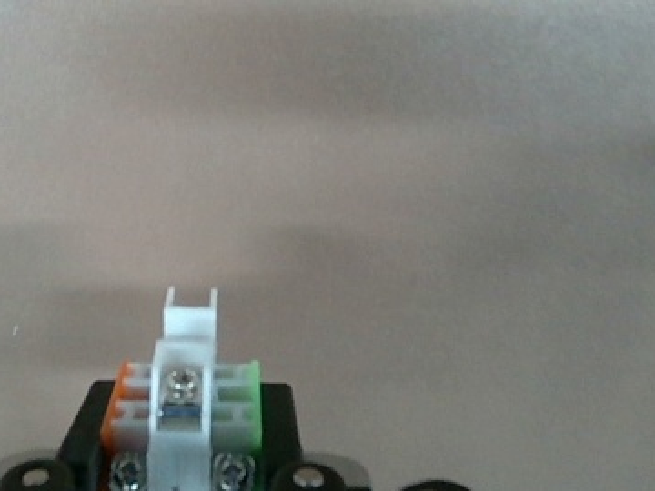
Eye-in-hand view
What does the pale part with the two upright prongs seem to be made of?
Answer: It seems to be made of plastic.
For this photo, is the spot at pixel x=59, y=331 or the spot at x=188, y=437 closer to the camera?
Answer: spot at x=188, y=437
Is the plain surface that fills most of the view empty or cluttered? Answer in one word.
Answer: Empty
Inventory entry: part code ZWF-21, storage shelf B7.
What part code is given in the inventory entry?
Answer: The part code is ZWF-21.
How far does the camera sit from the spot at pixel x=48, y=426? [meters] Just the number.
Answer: 0.228
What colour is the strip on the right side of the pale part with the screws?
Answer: The strip on the right side is light green.
